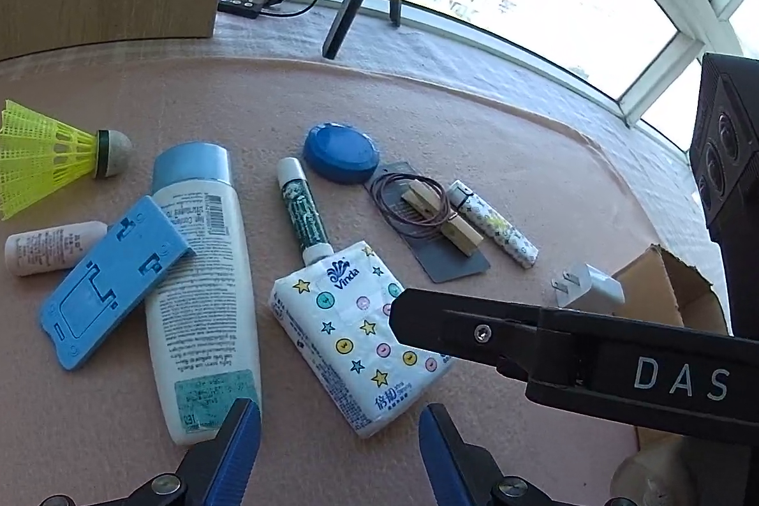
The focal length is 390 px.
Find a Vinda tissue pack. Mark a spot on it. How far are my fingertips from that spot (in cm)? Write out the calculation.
Where the fingertips would meet: pixel (338, 407), depth ≈ 13.1 cm
Vinda tissue pack: pixel (338, 317), depth ≈ 16.3 cm
Ahead = object depth - fingertip depth = 16.3 - 13.1 = 3.2 cm
Right of the fingertips ≈ 0.0 cm
Down from the fingertips ≈ -3.0 cm
Total distance = √(ahead² + right² + down²) = √(3.2² + 0.0² + (-3.0)²) = 4.4 cm
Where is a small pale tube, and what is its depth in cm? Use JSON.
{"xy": [44, 247], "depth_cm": 14.2}
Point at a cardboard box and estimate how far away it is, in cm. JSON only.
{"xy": [676, 279], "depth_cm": 28.2}
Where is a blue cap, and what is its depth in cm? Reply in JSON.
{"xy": [342, 152], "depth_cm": 23.6}
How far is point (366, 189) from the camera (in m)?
0.246
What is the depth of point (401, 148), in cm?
28.0
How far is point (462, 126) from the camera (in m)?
0.332
